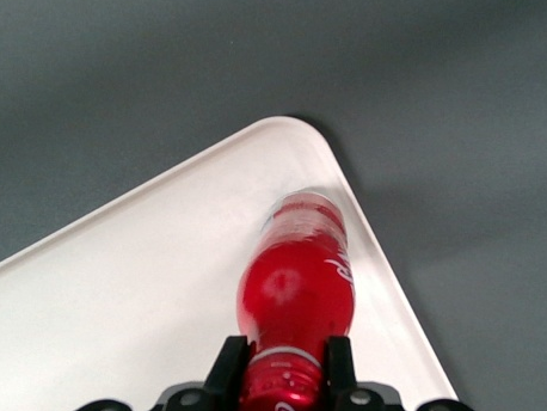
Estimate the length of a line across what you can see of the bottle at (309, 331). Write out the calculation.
Actual span ~ 4.1 cm
Opposite edges: (240, 330), (347, 333)
Apparent span = sqrt((347 - 240)**2 + (333 - 330)**2) = 107 px
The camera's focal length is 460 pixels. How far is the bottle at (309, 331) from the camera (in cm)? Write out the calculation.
Depth = focal length * actual span / apparent span = 460 * 4.1 / 107 = 17.6 cm
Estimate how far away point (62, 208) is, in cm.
30.5
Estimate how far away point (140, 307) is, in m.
0.314
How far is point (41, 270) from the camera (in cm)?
31.3
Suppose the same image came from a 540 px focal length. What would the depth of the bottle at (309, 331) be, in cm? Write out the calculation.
Depth = focal length * actual span / apparent span = 540 * 4.1 / 107 = 20.7 cm
